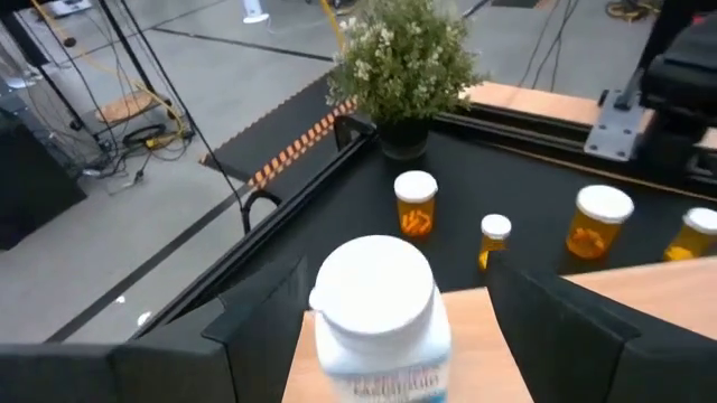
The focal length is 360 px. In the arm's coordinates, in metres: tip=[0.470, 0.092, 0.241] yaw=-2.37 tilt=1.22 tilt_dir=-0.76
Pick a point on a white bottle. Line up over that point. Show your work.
White bottle: at (374, 300)
Where the gripper would land: (396, 286)
Offset right in the picture ≈ -0.008 m
Offset up in the picture ≈ -0.005 m
Picture right, in the arm's axes = (cos(yaw), sin(yaw)) = (cos(-2.37), sin(-2.37)) = (-0.717, -0.697)
Picture up, in the arm's axes = (-sin(yaw), cos(yaw)) = (0.697, -0.717)
Move = offset right · picture right + offset up · picture up = -0.008 · (-0.717, -0.697) + (-0.005) · (0.697, -0.717) = (0.002, 0.009) m
Goal = tip + move = (0.470, 0.092) + (0.002, 0.009) = (0.472, 0.101) m
Distance to move = √(0.002² + 0.009²) = 0.009 m
Lined up before the move (within 0.02 m)? 0.009 < 0.02, so yes
